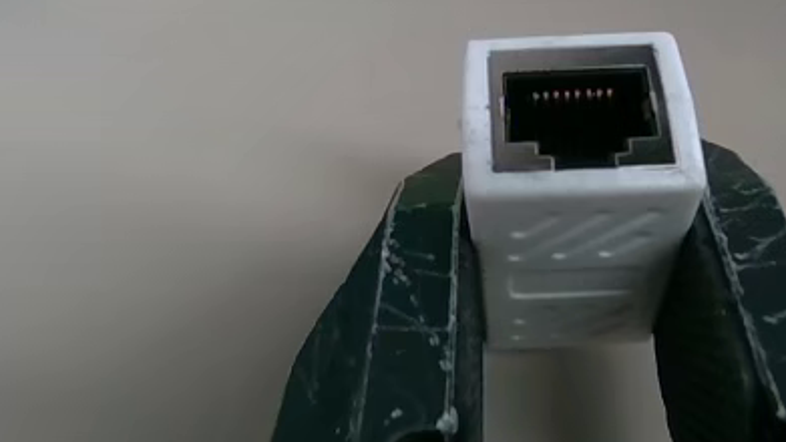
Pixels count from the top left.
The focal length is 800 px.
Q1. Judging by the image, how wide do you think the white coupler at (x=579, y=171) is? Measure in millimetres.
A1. The white coupler at (x=579, y=171) measures 21 millimetres across.

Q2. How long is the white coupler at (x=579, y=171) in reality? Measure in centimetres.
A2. At its longest, the white coupler at (x=579, y=171) measures roughly 3.2 centimetres.

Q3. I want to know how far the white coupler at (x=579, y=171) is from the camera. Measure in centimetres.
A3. The depth of the white coupler at (x=579, y=171) is 7.1 centimetres.

